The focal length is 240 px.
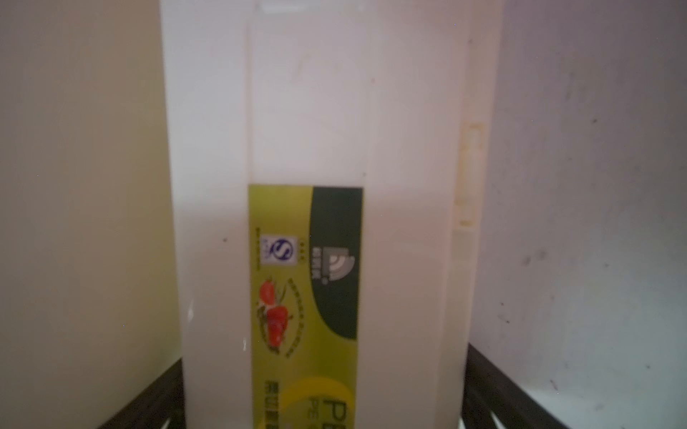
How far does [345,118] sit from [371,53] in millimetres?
17

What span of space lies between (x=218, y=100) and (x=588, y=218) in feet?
0.430

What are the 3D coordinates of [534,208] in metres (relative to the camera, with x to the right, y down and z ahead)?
(0.076, -0.002, 0.091)

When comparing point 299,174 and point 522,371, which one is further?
point 522,371

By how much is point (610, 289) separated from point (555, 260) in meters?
0.023

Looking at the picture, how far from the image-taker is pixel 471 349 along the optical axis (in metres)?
0.088

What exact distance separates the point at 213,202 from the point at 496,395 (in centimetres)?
9.6

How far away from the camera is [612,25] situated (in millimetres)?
83

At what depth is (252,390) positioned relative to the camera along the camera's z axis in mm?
72

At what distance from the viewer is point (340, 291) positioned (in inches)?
2.69

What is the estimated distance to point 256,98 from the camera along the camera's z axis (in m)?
0.060

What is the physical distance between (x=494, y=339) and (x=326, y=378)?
72 millimetres

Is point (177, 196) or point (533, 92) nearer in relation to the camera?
point (177, 196)

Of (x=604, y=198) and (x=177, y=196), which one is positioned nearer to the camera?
(x=177, y=196)

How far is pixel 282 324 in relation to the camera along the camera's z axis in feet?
0.221

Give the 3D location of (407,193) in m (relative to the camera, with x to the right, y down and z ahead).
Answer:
(0.021, -0.005, 0.067)

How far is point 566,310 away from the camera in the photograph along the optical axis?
9.4 centimetres

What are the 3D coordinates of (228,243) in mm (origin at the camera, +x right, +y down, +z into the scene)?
(-28, 7, 64)

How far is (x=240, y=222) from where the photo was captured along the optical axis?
0.063 meters

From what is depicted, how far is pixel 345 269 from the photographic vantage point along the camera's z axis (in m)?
0.067

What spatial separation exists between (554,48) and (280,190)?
10.7 centimetres
